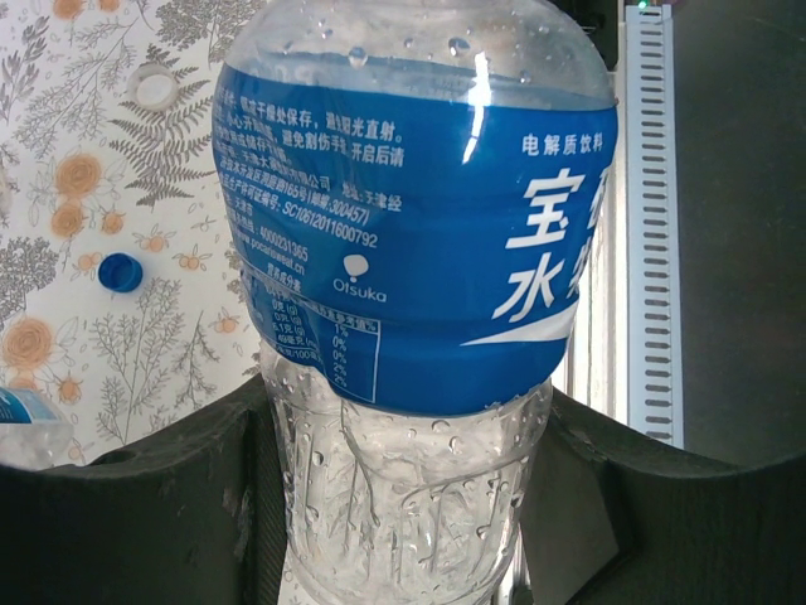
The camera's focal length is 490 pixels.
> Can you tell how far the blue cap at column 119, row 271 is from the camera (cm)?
39.4
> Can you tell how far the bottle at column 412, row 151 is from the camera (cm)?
5.6
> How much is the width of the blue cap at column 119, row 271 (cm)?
3.3
